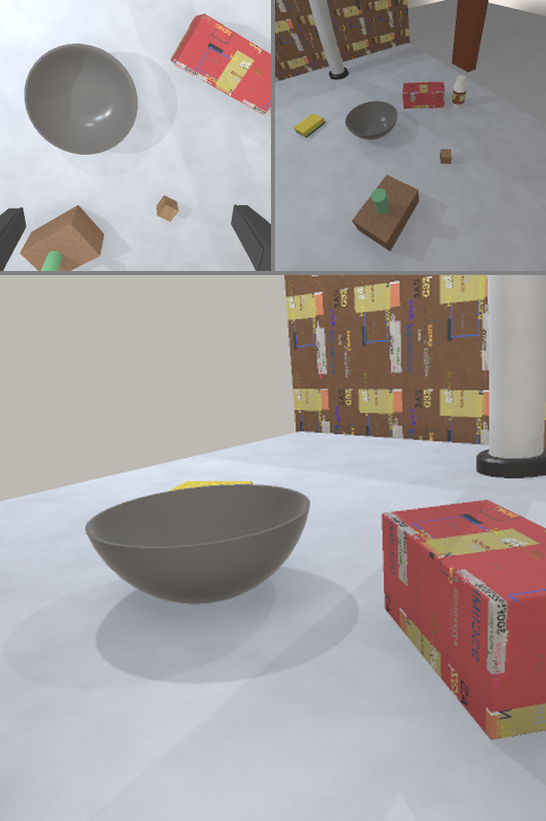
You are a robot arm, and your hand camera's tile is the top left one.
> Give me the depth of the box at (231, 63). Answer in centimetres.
35.0 centimetres
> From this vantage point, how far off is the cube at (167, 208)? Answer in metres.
0.488 metres
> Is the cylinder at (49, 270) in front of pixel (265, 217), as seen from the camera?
Yep
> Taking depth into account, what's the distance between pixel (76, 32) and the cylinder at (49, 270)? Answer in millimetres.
399 millimetres
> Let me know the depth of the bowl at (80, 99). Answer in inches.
17.3 inches
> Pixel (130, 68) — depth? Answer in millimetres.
422 millimetres
